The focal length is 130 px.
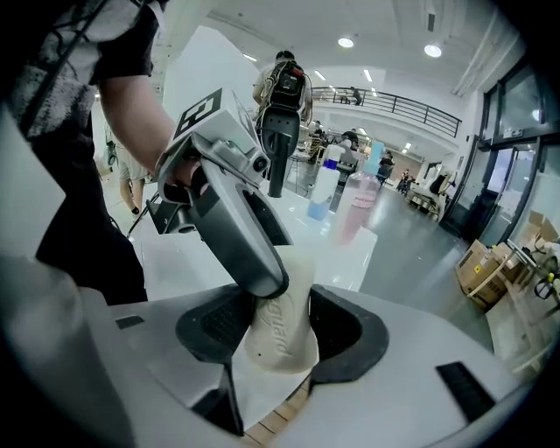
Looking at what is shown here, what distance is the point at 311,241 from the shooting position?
10.57 inches

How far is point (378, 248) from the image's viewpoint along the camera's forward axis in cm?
111.1

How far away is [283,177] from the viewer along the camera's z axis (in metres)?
0.370

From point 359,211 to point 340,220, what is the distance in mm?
41

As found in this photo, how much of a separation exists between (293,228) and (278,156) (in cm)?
19.6

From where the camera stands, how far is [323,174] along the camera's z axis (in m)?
0.270

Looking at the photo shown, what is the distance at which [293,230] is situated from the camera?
294 mm

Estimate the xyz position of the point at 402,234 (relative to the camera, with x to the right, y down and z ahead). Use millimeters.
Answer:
(1579, 202, 1382)

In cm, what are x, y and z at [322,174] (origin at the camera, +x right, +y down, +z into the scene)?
(8.8, -9.7, 27.2)

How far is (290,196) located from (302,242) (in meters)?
0.192

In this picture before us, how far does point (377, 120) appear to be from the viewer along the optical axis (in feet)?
11.980

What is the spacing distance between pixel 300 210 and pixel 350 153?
6.945 feet

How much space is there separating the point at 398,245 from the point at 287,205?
1.547 m

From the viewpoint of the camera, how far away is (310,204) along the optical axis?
1.039 feet

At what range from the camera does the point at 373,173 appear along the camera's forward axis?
0.607 ft

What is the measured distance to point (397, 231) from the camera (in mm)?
1439

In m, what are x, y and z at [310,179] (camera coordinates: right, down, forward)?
(0.569, -0.788, 2.541)
